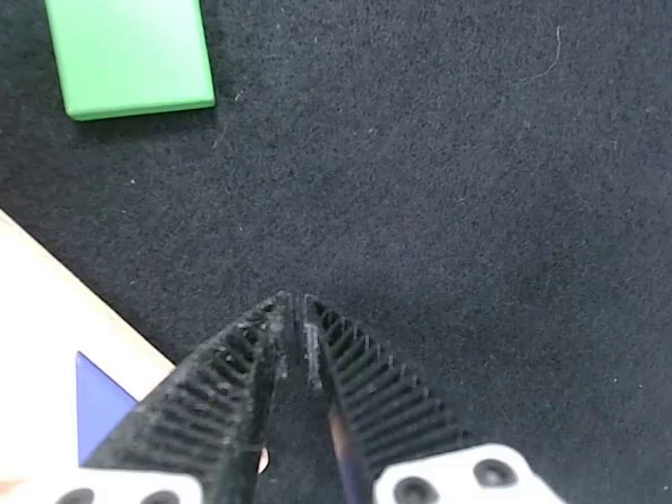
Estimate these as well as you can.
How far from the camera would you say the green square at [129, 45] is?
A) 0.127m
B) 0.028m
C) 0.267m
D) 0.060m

A) 0.127m

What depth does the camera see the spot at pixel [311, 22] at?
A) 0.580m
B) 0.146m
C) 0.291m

B) 0.146m

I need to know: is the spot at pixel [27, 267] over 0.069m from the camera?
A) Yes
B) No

A) Yes

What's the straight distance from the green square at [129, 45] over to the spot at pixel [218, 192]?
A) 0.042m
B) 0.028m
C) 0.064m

A) 0.042m

